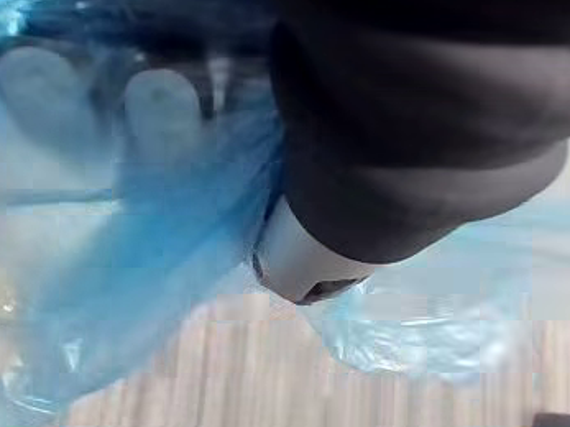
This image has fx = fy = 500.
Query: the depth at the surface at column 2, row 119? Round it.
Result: 11 cm
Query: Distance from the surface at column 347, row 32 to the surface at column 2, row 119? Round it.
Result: 9 cm
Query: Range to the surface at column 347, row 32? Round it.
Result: 7 cm
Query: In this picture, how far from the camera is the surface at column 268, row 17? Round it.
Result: 9 cm
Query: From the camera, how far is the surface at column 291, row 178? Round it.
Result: 9 cm
